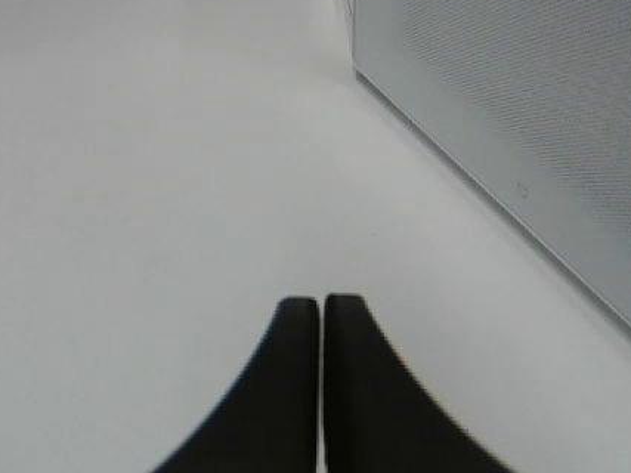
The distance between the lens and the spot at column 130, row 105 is 21.0 inches.
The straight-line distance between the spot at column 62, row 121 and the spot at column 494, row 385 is 13.6 inches.
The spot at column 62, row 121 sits 20.7 inches from the camera.
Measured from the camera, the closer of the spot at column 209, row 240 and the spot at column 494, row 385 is the spot at column 494, row 385.
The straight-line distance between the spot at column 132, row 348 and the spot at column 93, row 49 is 10.9 inches.
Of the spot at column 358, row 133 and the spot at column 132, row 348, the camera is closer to the spot at column 132, row 348.
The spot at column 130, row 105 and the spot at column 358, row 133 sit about 6.7 inches from each other.
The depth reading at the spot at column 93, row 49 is 22.7 inches.
